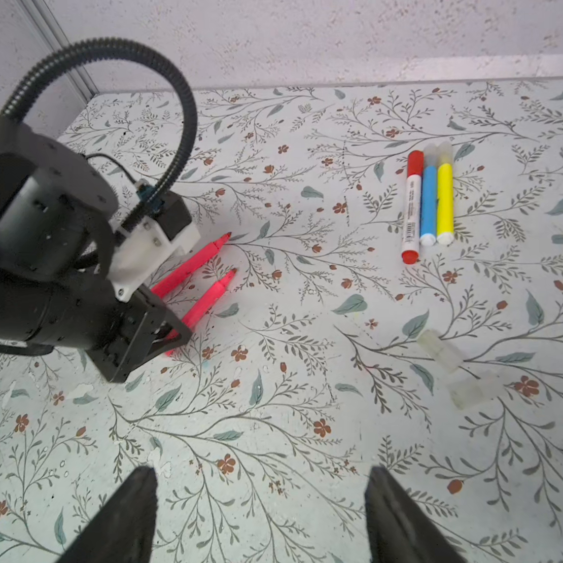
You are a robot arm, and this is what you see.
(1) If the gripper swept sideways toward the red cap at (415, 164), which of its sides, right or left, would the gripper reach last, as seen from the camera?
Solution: right
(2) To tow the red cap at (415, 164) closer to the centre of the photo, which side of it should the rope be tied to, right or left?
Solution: left
